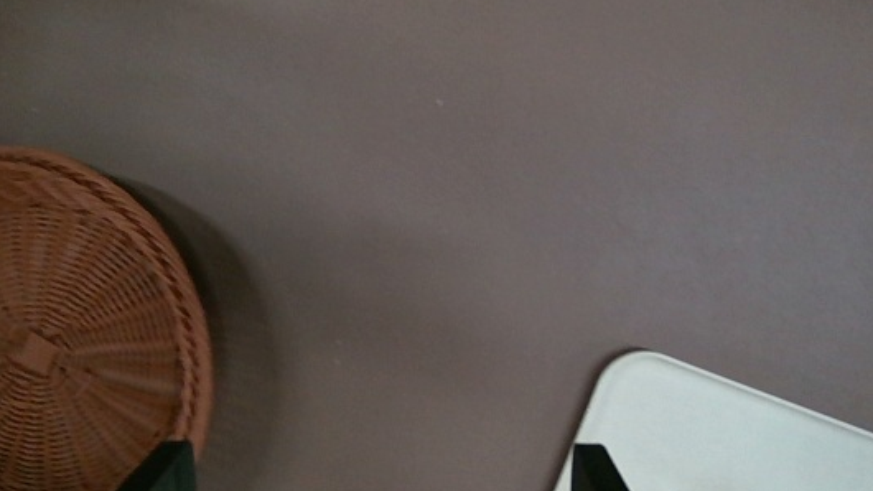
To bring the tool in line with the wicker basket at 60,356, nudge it left.
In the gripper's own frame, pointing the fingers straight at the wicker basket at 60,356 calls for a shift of 25.6 centimeters left and 7.5 centimeters down.
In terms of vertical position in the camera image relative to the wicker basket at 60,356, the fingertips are further down.
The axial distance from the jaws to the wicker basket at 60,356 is 28.6 centimeters.
